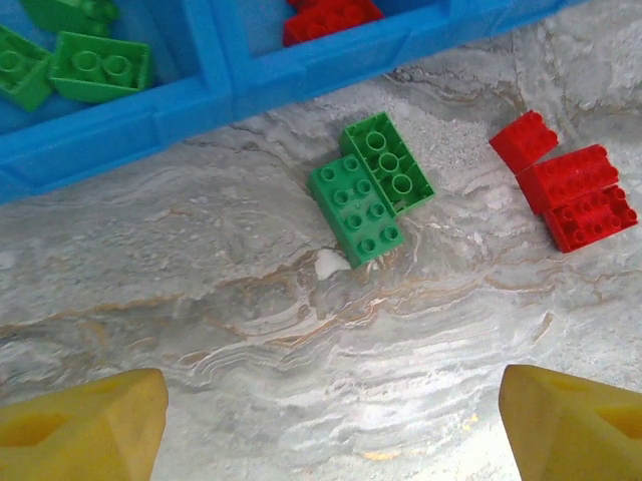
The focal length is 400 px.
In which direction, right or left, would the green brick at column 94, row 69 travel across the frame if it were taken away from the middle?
left
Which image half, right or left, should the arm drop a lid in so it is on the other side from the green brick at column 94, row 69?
right
